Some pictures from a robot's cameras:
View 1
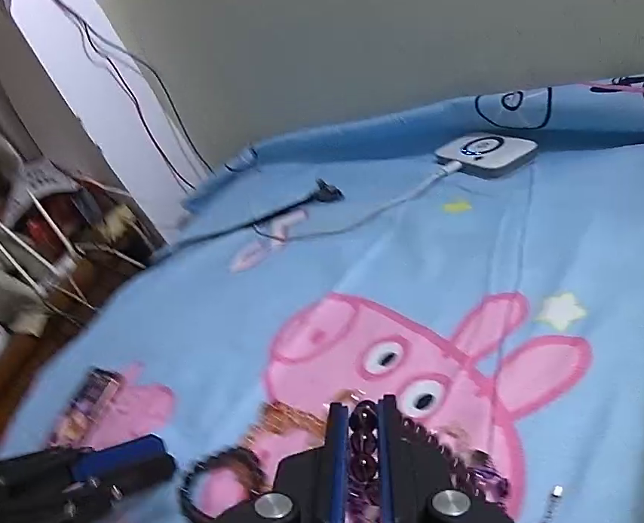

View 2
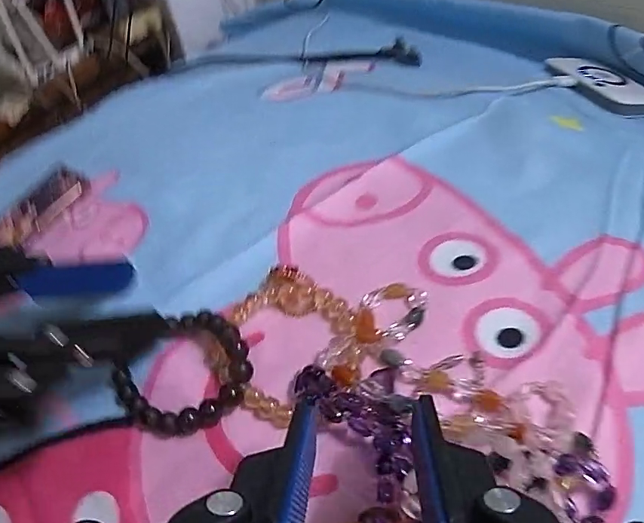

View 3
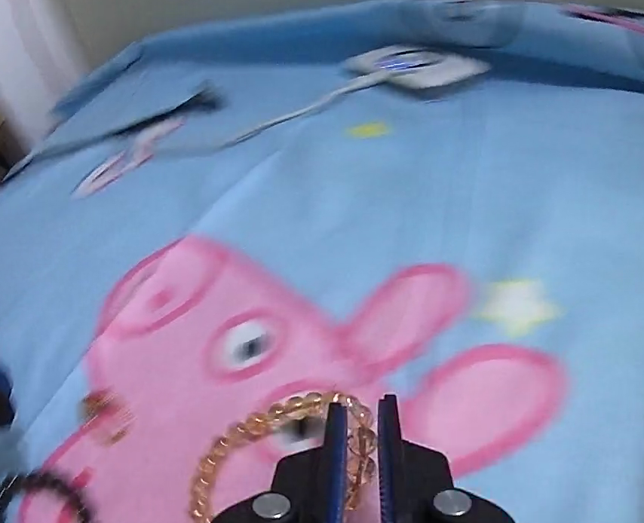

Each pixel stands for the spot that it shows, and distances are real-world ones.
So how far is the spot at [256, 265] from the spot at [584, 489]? Approx. 0.163 m
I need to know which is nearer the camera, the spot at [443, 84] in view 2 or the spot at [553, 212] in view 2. The spot at [553, 212] in view 2
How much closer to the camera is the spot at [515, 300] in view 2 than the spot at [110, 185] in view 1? 0.599 m
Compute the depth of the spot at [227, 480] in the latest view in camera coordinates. Approx. 0.144 m
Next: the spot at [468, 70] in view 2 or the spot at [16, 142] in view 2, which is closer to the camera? The spot at [468, 70] in view 2
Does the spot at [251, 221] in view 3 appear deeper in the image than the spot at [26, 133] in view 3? No
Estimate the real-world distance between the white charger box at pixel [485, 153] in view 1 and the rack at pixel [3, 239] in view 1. Approx. 0.785 m
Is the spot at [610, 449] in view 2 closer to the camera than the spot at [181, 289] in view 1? Yes
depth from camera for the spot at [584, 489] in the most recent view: Approx. 0.107 m
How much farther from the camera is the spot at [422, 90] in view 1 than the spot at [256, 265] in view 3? 0.237 m
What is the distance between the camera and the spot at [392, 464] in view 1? Approx. 0.090 m
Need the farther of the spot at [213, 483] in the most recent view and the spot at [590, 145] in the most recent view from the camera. The spot at [590, 145] in the most recent view
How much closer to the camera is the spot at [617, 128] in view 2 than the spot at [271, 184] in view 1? 0.359 m
